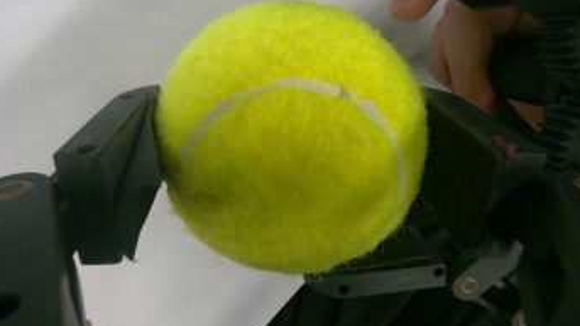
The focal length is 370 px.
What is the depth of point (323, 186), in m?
0.079
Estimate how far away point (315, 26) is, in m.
0.083
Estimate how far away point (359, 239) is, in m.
0.086
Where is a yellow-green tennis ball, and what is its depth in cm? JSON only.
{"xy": [291, 112], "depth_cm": 7.6}
